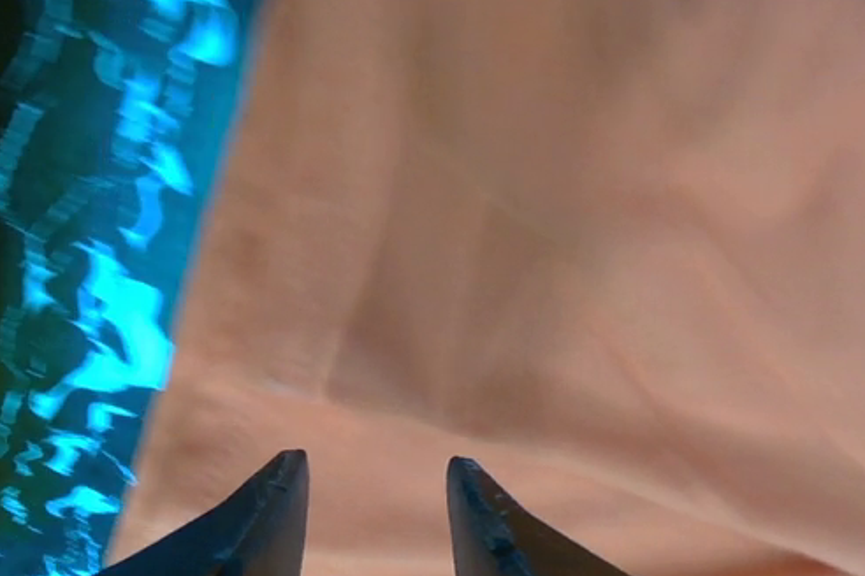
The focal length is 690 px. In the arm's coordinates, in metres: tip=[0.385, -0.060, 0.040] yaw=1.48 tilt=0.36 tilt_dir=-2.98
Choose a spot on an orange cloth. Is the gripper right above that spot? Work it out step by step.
Orange cloth: at (588, 227)
Going straight down, the gripper lands at: (388, 413)
Gap right in the image ≈ 0.042 m
Gap up in the image ≈ 0.049 m
Image right, in the arm's axes = (cos(yaw), sin(yaw)) = (cos(1.48), sin(1.48)) = (0.091, 0.996)
Image up, in the arm's axes = (-sin(yaw), cos(yaw)) = (-0.996, 0.091)
Move = gap right × image right + gap up × image up = 0.042 × (0.091, 0.996) + 0.049 × (-0.996, 0.091) = (-0.045, 0.046) m
Goal = tip + move = (0.385, -0.060) + (-0.045, 0.046) = (0.340, -0.014) m
Length of the move = √((-0.045)² + 0.046²) = 0.064 m
Lined up (within 0.02 m)? 0.064 ≥ 0.02, so no
